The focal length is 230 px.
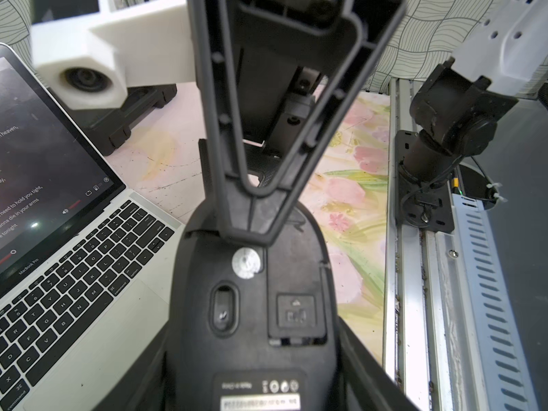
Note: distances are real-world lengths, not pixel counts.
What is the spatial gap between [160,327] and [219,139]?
0.254 meters

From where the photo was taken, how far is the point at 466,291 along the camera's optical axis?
0.967 ft

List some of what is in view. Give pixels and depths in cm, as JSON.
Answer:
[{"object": "upturned black mouse", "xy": [248, 302], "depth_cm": 7.4}]

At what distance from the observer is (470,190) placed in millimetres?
387

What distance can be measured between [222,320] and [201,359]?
0.43 inches

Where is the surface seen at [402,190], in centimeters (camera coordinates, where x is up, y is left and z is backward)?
(2.1, -19.0, -36.6)

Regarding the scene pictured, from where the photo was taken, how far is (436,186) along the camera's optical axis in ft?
1.200

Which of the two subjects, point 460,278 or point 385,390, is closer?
point 385,390

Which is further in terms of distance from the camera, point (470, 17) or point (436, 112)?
point (470, 17)

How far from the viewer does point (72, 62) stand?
6.9 cm

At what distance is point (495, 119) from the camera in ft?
0.893

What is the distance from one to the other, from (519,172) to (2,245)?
0.741m

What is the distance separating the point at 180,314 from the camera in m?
0.071

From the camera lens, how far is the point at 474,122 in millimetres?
271

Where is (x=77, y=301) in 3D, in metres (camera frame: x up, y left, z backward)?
(-0.105, 0.229, -0.249)

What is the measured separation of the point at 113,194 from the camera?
1.088 ft

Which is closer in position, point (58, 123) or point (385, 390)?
point (385, 390)

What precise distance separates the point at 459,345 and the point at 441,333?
0.65 inches
